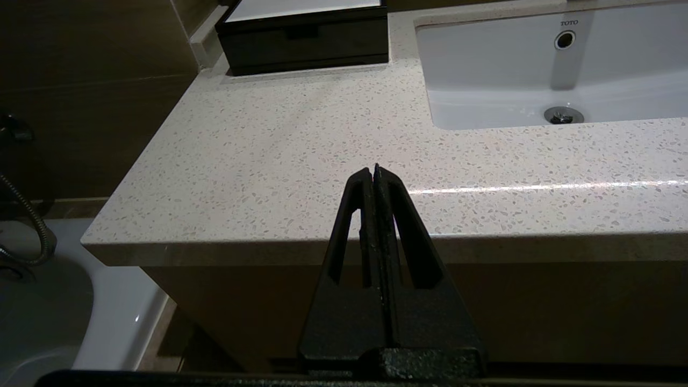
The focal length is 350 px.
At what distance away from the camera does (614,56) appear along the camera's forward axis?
20.70 inches

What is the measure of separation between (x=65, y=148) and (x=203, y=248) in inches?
19.75

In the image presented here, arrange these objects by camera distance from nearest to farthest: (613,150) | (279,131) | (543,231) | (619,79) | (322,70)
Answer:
(543,231) < (613,150) < (279,131) < (322,70) < (619,79)

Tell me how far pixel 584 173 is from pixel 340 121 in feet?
0.754

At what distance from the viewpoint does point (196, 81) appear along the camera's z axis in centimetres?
48.2

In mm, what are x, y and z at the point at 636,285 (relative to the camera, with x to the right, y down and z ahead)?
(269, 78, 318)

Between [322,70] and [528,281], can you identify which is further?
[322,70]

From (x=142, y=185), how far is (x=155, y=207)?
0.132 ft

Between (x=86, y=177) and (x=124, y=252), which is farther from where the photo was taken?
(x=86, y=177)

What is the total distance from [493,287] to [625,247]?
118 mm

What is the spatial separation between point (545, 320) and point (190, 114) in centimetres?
48.2

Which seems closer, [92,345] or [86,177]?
[92,345]

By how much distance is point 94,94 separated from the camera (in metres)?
0.528

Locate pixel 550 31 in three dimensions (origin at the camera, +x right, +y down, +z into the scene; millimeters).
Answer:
(305, -250, 511)

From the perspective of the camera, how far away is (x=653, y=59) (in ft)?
1.700

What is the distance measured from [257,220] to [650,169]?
321 millimetres

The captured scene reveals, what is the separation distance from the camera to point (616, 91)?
0.549 metres

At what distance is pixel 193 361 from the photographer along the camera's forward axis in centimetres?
50.3

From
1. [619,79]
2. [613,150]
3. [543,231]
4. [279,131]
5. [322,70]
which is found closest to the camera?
[543,231]

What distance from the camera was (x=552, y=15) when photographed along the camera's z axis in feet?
1.632

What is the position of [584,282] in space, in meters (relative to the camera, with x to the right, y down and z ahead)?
(0.225, 0.077, 0.325)

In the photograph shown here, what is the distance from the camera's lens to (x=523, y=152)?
308 millimetres

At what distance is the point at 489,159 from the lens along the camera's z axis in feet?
1.010
